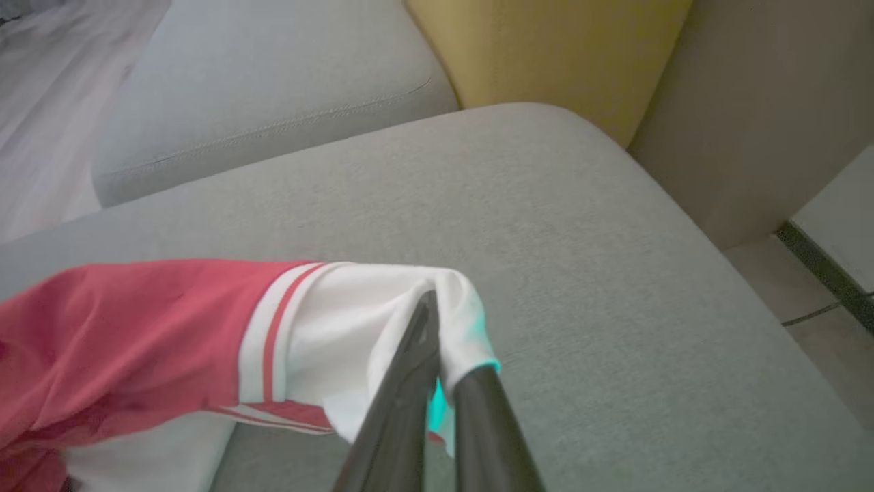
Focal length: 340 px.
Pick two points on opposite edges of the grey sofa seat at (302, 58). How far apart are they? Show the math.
Physical size ~ 50.2 cm
Endpoints: (112, 111), (415, 27)
Size in pixels = sqrt((415 - 112)**2 + (111 - 27)**2) = 314 px
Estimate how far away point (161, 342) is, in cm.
12.0
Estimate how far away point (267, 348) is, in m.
0.113
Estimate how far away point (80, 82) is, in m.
1.474
